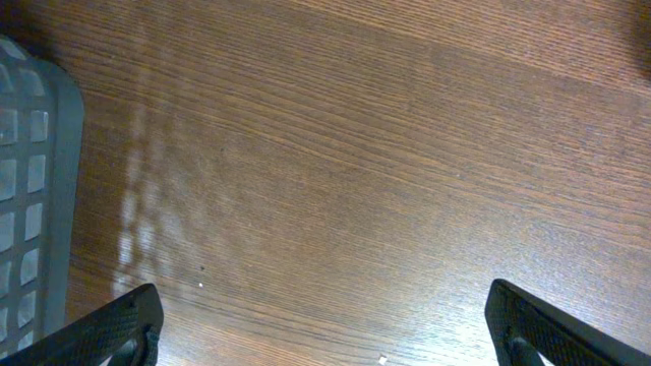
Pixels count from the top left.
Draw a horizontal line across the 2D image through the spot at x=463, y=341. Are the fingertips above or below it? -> Above
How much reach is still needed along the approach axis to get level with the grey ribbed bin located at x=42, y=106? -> 15.5 cm
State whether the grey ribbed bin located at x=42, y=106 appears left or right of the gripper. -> Left
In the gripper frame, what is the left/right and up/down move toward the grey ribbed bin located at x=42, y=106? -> 19.6 cm to the left / 2.1 cm up
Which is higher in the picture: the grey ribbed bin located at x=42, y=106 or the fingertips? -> The grey ribbed bin located at x=42, y=106
